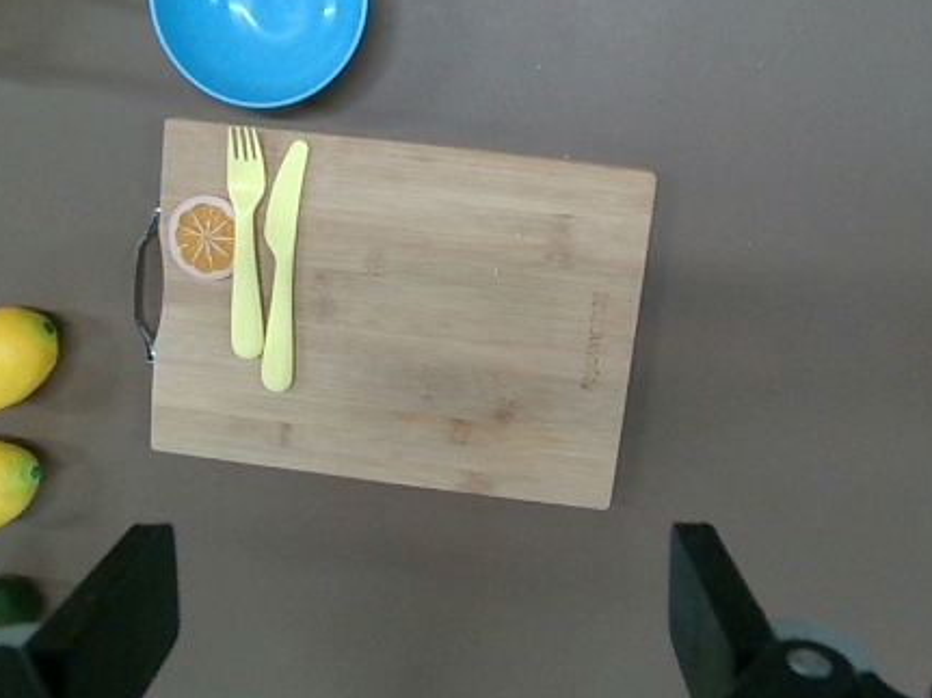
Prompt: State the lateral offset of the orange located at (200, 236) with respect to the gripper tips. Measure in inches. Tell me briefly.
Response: 7.1 inches left, more or less.

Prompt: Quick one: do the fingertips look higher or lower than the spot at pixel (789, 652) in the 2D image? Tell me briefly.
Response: The fingertips are higher in the 2D image.

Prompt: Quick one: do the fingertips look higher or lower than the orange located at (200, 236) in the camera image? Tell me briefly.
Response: In the camera image, the fingertips appear lower than the orange located at (200, 236).

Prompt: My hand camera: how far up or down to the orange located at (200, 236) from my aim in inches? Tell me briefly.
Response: Jog 0.7 inches up.

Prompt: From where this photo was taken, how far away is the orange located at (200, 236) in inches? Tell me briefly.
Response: 22.4 inches, roughly.

